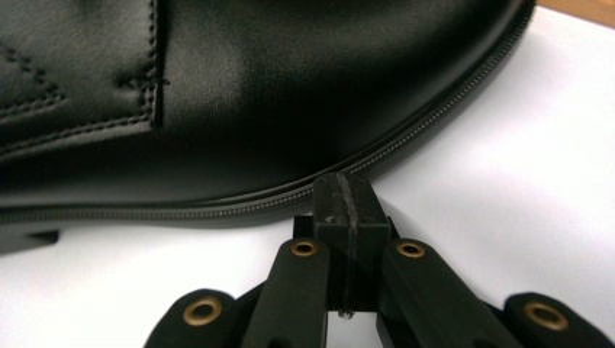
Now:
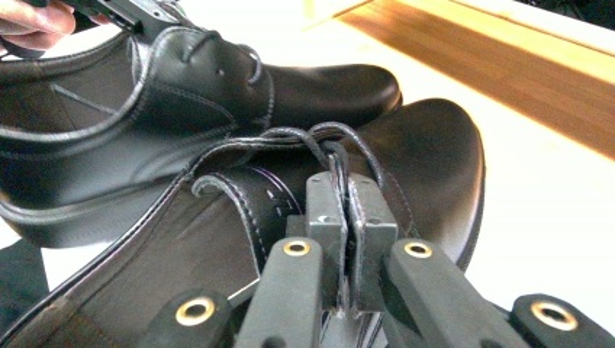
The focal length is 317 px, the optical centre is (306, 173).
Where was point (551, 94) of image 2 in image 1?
out of view
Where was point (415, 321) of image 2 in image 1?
on the gripper
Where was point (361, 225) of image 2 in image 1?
moved
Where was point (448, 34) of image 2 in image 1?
out of view
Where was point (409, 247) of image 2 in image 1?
on the gripper
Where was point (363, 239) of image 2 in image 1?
moved
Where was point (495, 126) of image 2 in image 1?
out of view
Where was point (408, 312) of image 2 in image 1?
on the gripper
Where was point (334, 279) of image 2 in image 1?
moved
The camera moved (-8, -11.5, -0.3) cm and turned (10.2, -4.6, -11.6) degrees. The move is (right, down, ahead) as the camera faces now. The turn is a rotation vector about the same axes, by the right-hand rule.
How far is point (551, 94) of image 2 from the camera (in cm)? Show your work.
In image 1: out of view, so can't triangulate
Estimated depth ~ 27.1 cm
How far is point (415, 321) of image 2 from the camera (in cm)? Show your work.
In image 1: it moves with the camera, so can't triangulate
Estimated depth ~ 5.7 cm
